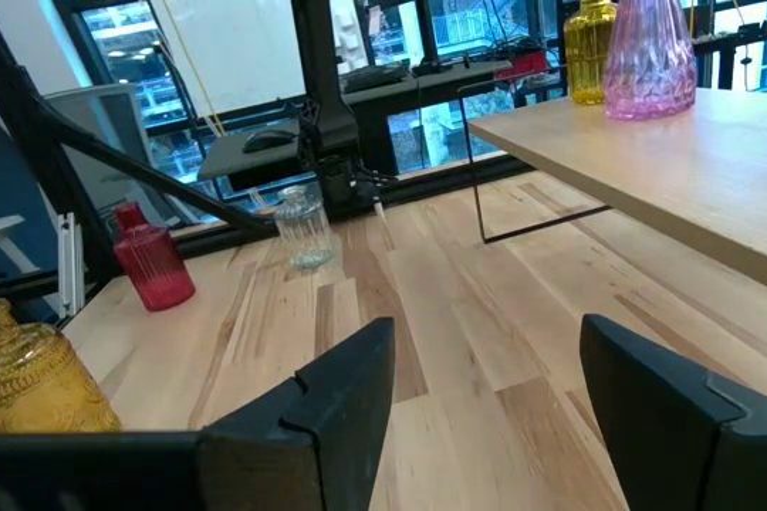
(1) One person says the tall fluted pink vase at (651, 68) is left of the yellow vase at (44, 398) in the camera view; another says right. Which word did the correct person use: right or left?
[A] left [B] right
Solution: [B]
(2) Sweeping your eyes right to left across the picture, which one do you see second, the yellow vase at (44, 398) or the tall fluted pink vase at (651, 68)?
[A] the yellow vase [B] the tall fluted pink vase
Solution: [A]
